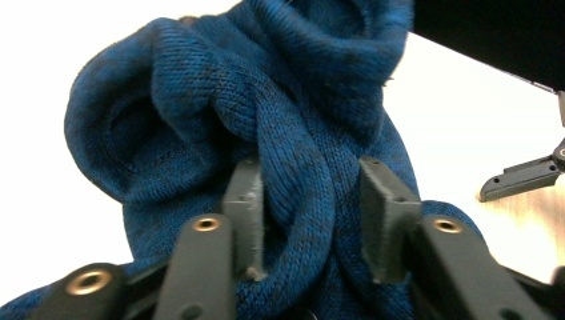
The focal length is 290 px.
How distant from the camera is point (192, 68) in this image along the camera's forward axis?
0.085 metres

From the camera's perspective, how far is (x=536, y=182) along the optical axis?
173 millimetres

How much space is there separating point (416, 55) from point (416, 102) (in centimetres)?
5.9

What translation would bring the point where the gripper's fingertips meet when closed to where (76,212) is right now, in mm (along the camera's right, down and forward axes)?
(-118, 20, 37)

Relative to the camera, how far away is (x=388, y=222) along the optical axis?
2.94 inches

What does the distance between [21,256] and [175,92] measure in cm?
12.6

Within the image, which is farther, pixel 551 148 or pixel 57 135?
pixel 551 148

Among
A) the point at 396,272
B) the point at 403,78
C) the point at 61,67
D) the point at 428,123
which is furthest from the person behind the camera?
the point at 403,78

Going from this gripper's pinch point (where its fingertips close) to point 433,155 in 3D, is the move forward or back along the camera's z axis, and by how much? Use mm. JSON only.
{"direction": "forward", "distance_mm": 100}

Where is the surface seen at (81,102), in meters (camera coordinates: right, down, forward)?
(-0.065, -0.019, 0.092)

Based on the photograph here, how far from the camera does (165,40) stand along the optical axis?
0.083 metres

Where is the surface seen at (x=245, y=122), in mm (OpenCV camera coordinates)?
(-12, -12, 94)

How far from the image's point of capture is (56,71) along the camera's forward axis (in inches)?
7.53

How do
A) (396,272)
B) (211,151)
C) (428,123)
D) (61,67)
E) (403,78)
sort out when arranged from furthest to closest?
(403,78) > (428,123) > (61,67) > (211,151) > (396,272)

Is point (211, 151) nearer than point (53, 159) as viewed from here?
Yes

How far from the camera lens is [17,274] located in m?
0.134

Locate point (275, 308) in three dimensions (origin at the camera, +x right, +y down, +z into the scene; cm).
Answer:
(-0.2, 4.1, 8.0)

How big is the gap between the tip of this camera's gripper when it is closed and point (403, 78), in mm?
182

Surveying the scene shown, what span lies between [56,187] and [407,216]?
0.175 metres

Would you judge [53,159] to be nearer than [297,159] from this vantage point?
No

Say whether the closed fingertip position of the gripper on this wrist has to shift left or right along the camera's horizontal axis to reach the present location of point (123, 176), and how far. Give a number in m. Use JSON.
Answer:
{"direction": "left", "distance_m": 0.072}

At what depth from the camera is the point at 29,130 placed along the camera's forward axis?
0.168 meters

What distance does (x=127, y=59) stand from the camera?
0.293 ft

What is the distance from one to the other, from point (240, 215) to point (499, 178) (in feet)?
0.601

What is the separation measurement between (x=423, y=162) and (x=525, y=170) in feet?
0.190

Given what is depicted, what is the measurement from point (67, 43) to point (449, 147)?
290mm

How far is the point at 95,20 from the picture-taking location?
0.718ft
